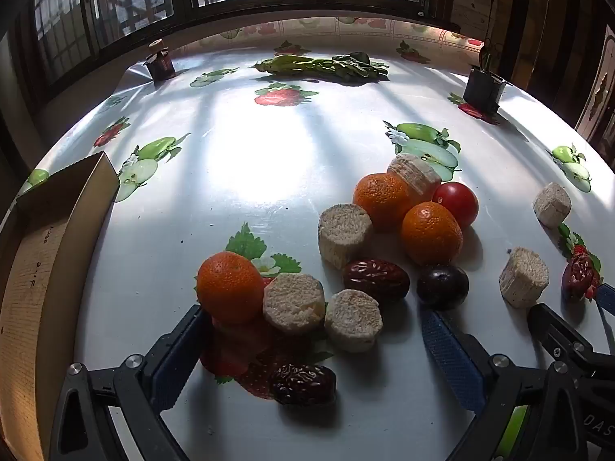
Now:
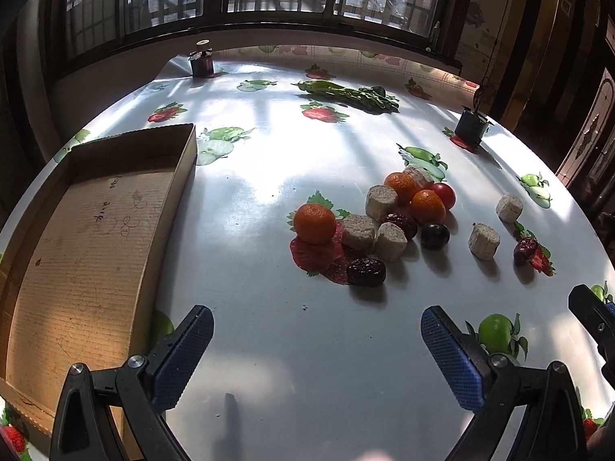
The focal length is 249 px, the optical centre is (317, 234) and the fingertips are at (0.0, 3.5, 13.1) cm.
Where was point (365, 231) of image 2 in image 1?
[301, 311]
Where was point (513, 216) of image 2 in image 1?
[559, 218]
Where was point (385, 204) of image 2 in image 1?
[346, 245]
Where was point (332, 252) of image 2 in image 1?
[255, 341]
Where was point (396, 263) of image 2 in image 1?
[366, 353]
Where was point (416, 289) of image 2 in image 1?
[399, 397]
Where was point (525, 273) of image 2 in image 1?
[576, 311]
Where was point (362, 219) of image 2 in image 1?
[299, 284]
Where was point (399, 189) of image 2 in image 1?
[378, 206]
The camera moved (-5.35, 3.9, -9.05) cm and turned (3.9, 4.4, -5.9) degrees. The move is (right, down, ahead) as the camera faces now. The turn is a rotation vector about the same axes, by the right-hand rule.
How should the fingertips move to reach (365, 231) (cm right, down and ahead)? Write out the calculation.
Match in image 1: (301, 311)
Lens distortion: small
With the camera's turn undone = (301, 311) rotated by (-3.9, -4.4, 5.9) degrees = (272, 328)
Parallax in y = 328 − 231 = 97 px
Pixels from centre = 328 − 234 = 94 px
Depth = (focal length × move down − pixels from centre × move ahead) ÷ parallax = (249 × 3.9 − 94 × (-9.05)) ÷ 97 = (971.1 − (-850.7)) ÷ 97 = 1821.8 ÷ 97 = 18.8 cm
Right of the camera = (x − centre x) × depth ÷ focal length = (365 − 317) × 18.8 ÷ 249 = 3.6 cm
Down from the camera = (y − centre y) × depth ÷ focal length = (231 − 234) × 18.8 ÷ 249 = -0.2 cm
Offset = (right, down, depth) − fingertips = (3.6, -0.2, 18.8) − (0.0, 3.5, 13.1) = (3.6, -3.7, 5.7) cm
Between the fingers? no
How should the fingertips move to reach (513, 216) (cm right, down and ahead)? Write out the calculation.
Match in image 1: (559, 218)
Lens distortion: too large to triangulate
Estimated depth ≈ 23.6 cm
Right of the camera ≈ 24.1 cm
Down from the camera ≈ -2.3 cm
Offset = (right, down, depth) − fingertips = (24.1, -2.3, 23.6) − (0.0, 3.5, 13.1) = (24.1, -5.8, 10.5) cm
Between the fingers? no
